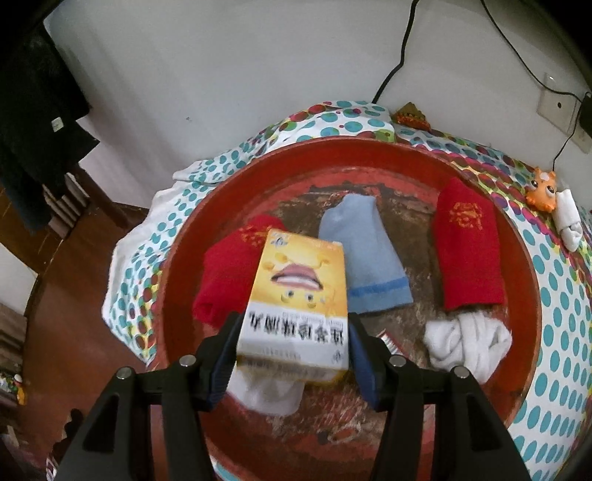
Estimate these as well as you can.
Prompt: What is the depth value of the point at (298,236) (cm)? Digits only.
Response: 14.5

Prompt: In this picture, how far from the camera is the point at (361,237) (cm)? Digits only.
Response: 15.1

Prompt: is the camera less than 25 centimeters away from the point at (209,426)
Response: Yes.

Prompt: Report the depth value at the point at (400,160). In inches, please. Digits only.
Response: 8.5

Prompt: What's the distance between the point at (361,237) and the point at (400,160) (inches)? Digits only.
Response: 5.2

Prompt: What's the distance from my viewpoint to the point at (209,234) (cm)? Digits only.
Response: 20.7

